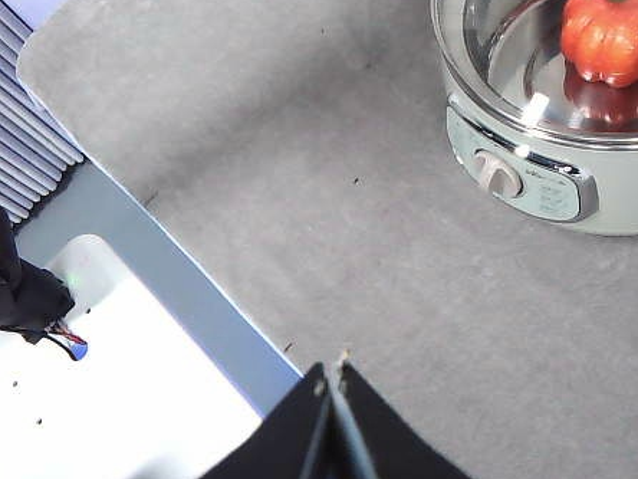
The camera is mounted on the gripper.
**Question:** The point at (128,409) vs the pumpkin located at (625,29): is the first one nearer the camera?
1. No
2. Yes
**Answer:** 1. No

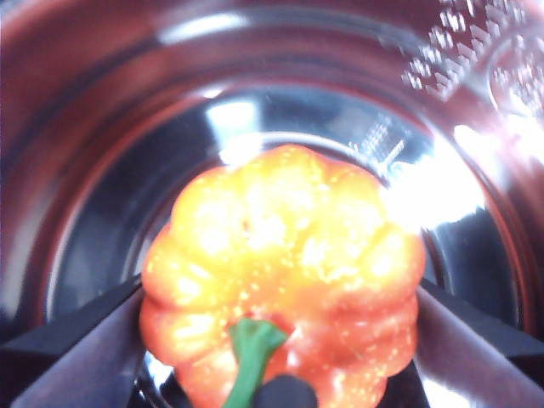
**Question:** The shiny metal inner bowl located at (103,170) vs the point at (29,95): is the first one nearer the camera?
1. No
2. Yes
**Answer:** 1. No

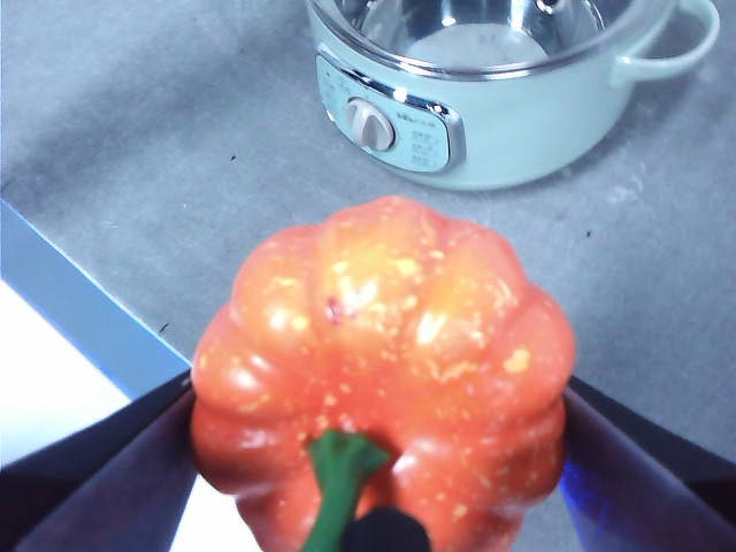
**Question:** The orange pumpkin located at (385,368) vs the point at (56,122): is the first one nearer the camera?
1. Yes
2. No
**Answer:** 1. Yes

